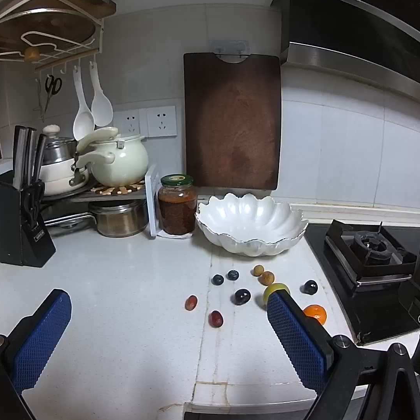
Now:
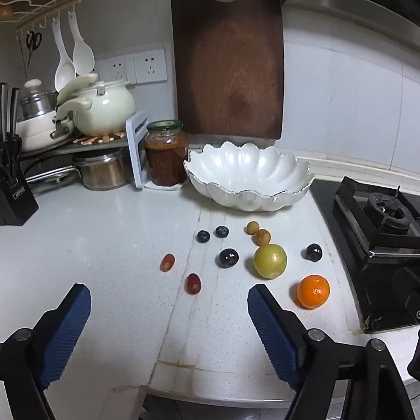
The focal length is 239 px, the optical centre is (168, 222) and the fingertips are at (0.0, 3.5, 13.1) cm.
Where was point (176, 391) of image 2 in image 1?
[215, 404]
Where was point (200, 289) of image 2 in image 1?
[223, 323]
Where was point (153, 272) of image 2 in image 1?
[179, 311]
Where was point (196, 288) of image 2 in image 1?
[220, 322]
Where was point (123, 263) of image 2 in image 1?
[151, 304]
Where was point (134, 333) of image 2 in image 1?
[171, 362]
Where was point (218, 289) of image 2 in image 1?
[236, 322]
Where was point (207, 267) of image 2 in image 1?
[224, 305]
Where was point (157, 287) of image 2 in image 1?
[184, 324]
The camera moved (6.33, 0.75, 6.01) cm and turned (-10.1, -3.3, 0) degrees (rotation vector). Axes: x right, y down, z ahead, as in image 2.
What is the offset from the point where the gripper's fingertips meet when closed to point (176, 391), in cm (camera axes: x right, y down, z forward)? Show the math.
Same point in image 1: (215, 404)
Lens distortion: too large to triangulate
Depth by eye ≈ 20.0 cm
Right of the camera ≈ 0.9 cm
Down from the camera ≈ 17.2 cm
From the fingertips = (right, down, depth) − fingertips = (0.9, 17.2, 20.0) − (0.0, 3.5, 13.1) = (0.9, 13.7, 6.9) cm
Between the fingers? no
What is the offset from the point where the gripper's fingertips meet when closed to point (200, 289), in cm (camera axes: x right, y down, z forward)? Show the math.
Same point in image 1: (223, 323)
Lens distortion: too large to triangulate
Depth by eye ≈ 30.4 cm
Right of the camera ≈ 4.2 cm
Down from the camera ≈ 8.8 cm
From the fingertips = (right, down, depth) − fingertips = (4.2, 8.8, 30.4) − (0.0, 3.5, 13.1) = (4.2, 5.3, 17.3) cm
Between the fingers? no
